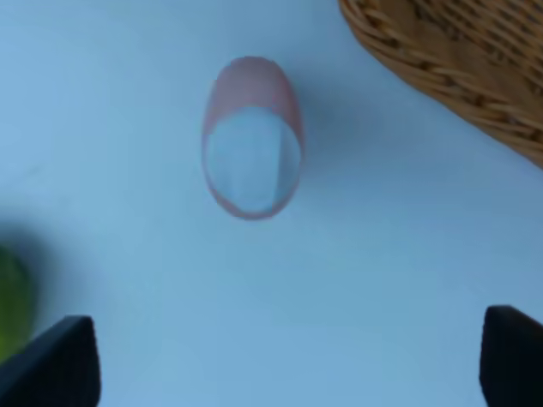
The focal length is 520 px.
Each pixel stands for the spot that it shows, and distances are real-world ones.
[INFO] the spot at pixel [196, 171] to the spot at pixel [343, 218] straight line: 8.2 cm
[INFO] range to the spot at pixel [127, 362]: 27.6 cm
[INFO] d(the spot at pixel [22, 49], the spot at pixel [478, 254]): 25.7 cm
